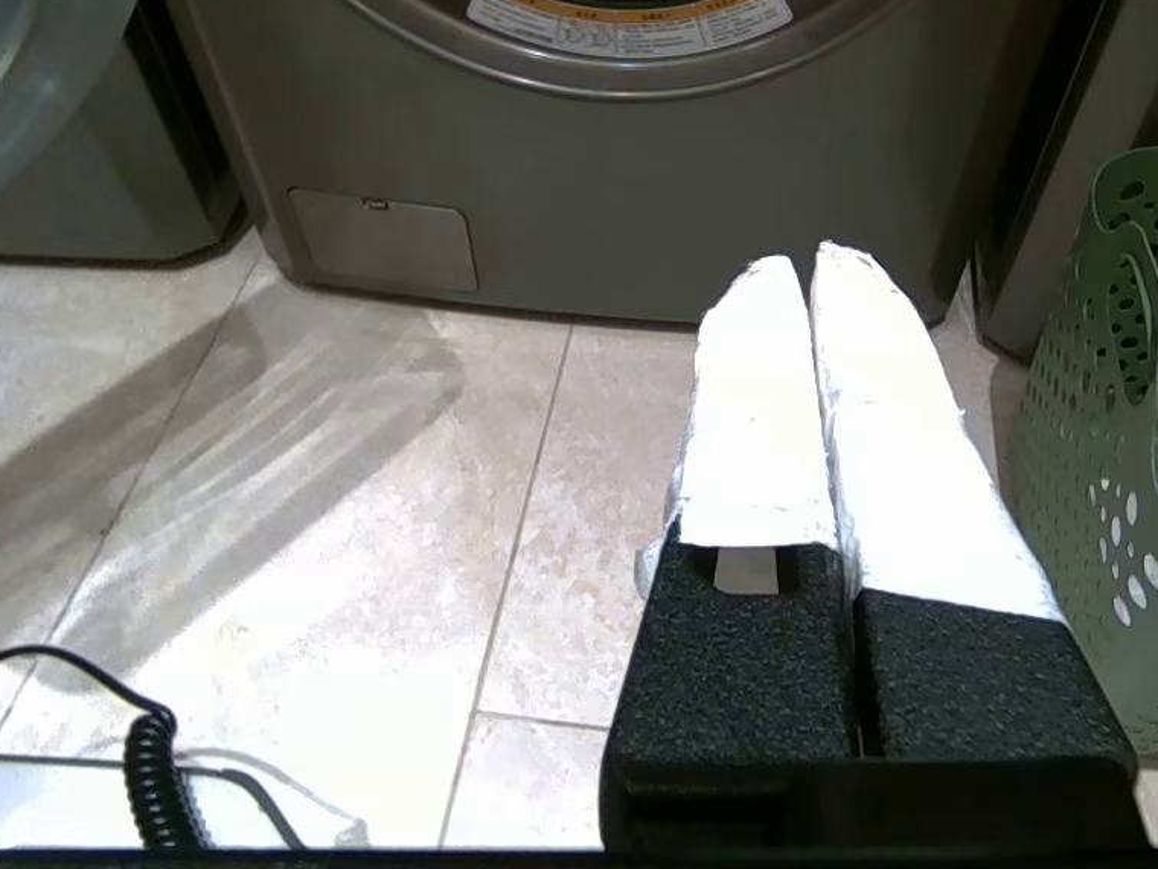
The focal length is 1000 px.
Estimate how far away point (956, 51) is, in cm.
71.8
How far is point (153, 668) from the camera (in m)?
0.76
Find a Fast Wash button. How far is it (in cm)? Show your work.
Position in the image: (724, 20)
Endpoints: (468, 17), (791, 18)
Apparent span = √((791 − 468)² + (18 − 17)²) = 323 px
Actual span ≈ 23.5 cm
Depth = focal length × actual span / apparent span = 1000 × 23.5 / 323 = 72.8 cm
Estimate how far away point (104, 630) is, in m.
0.77
